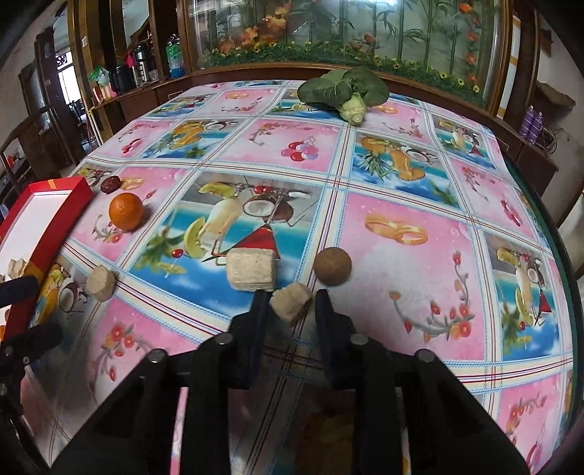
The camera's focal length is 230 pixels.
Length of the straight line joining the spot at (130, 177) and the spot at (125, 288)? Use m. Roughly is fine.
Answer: 0.17 m
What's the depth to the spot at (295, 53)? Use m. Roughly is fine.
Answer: 0.90 m
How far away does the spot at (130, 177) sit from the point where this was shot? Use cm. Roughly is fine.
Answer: 23 cm
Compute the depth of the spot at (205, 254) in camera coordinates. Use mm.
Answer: 152 mm
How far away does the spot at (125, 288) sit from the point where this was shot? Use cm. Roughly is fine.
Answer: 13 cm
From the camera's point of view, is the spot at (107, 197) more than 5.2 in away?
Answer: yep
